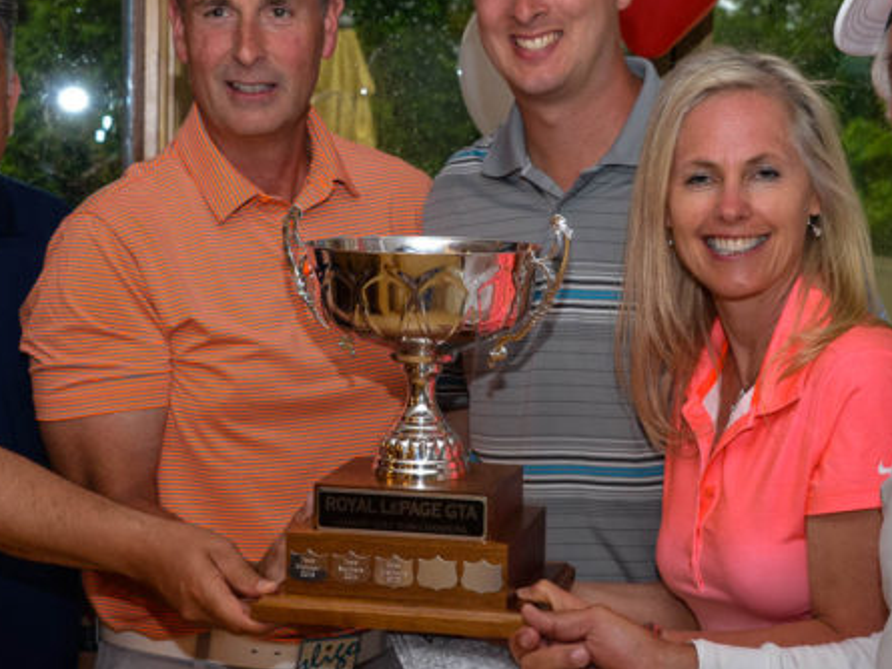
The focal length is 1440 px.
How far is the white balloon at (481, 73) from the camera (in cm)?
301.2
